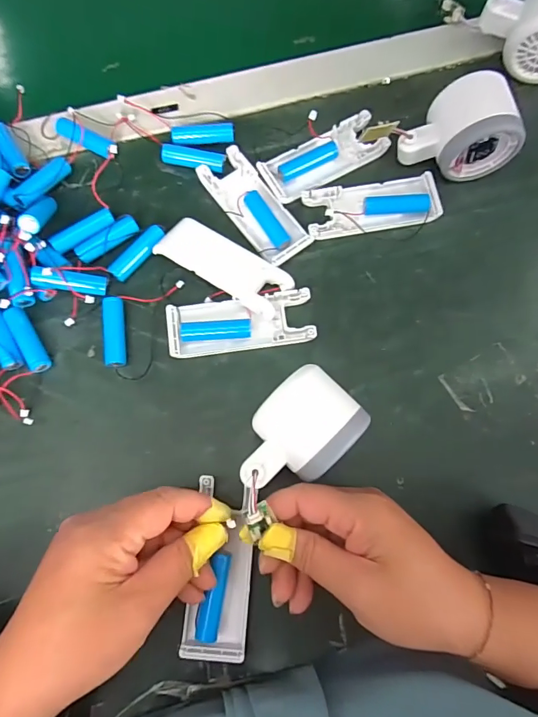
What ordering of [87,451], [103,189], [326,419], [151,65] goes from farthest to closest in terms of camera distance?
1. [151,65]
2. [103,189]
3. [87,451]
4. [326,419]

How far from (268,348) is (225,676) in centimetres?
21.3

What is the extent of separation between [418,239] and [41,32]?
59.0 centimetres

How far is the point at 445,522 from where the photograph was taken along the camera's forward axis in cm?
28.2

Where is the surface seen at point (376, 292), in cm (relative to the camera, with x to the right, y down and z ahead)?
(8.3, -5.1, 32.6)

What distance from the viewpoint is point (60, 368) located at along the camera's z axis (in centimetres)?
30.8

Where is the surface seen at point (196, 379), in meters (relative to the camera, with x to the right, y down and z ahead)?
(-0.054, 0.016, 0.310)

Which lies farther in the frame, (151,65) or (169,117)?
(151,65)

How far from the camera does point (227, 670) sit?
0.860 ft

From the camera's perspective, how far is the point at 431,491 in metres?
0.289

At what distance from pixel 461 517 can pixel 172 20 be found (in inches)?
29.77

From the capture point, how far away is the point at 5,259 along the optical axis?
0.957 feet

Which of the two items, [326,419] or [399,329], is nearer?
[326,419]

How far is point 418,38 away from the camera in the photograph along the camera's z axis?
0.370 meters

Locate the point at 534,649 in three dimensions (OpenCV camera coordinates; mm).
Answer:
(133, 146, 210)

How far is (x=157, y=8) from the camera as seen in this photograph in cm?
61.5

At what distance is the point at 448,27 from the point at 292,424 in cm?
38.1

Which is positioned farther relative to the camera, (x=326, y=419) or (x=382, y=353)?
(x=382, y=353)

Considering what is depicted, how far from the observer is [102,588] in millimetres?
196

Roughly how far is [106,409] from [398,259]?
0.250 metres

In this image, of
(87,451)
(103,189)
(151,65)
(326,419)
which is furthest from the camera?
(151,65)

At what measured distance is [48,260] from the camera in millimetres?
316

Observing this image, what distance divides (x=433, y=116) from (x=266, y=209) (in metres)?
0.149
